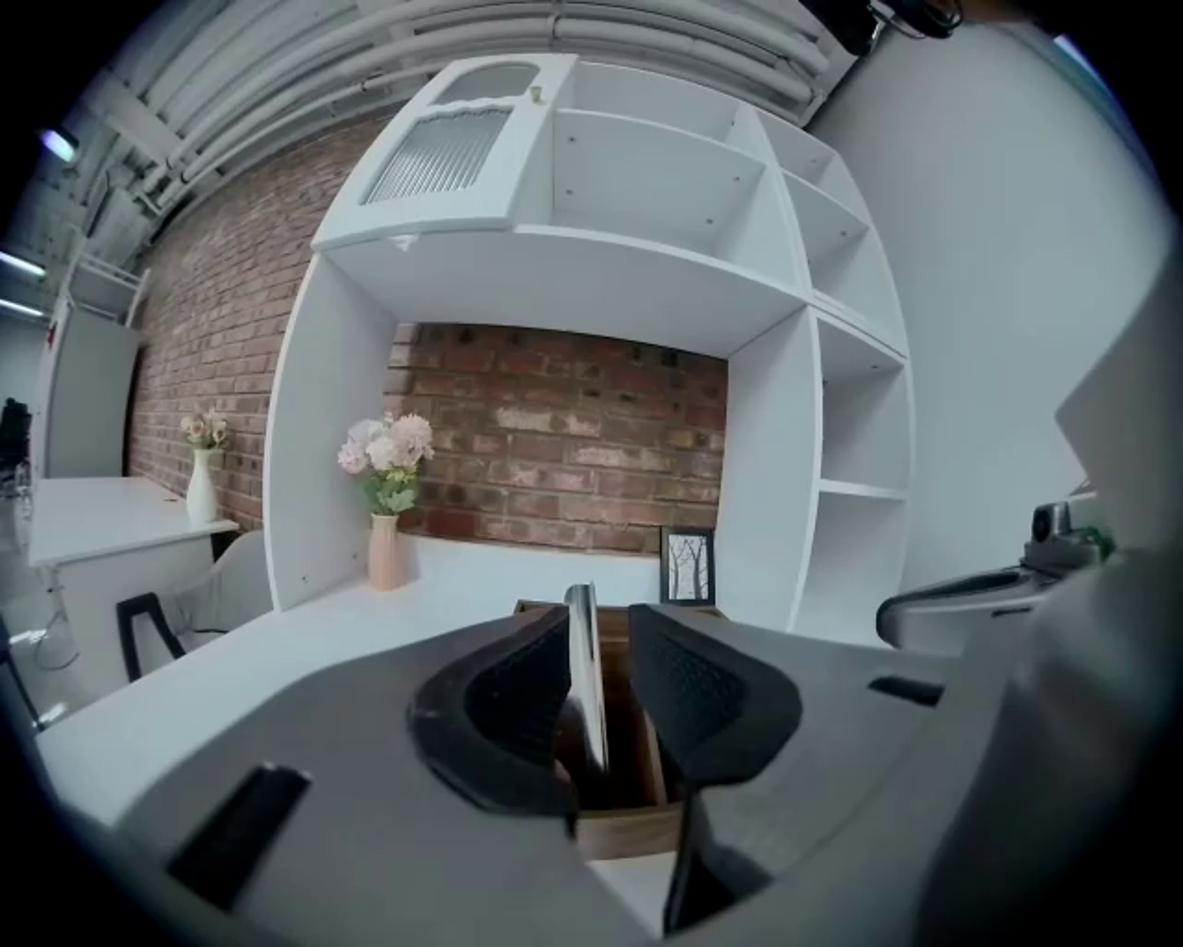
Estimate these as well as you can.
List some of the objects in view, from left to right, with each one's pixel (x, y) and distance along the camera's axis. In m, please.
- pink flower vase: [383, 555]; 0.398 m
- pink flower bouquet: [387, 454]; 0.323 m

